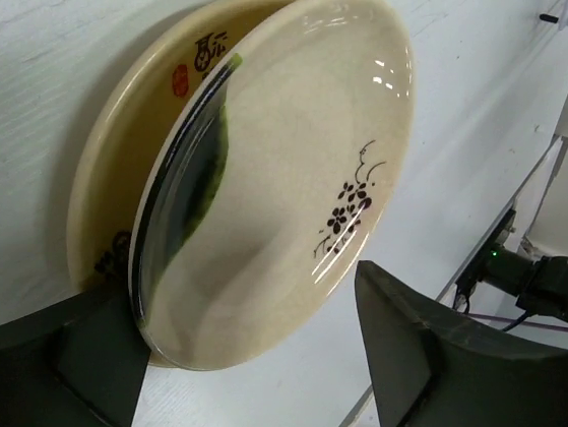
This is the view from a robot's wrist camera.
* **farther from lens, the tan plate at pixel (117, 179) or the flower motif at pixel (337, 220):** the flower motif
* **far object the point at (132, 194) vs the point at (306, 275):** the point at (306, 275)
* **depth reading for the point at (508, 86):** 39.5 cm
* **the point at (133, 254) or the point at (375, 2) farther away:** the point at (375, 2)
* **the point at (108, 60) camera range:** 11.0 cm
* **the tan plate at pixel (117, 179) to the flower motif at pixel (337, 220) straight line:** 12.0 cm
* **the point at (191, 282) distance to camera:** 14.6 cm
